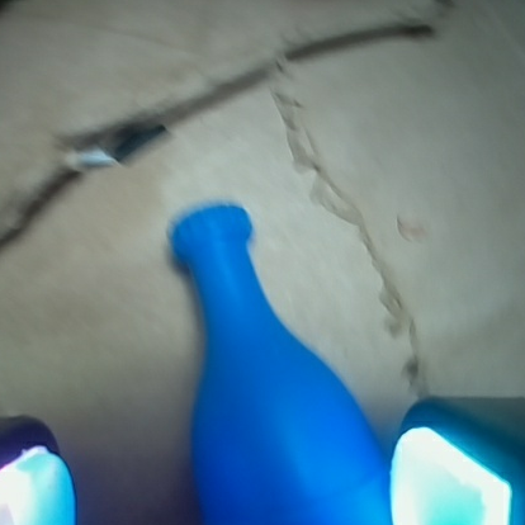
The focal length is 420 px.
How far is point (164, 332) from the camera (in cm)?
9.5
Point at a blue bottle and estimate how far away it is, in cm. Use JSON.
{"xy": [289, 466], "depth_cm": 6.7}
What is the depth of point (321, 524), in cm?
6.4
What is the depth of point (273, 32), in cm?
10.0
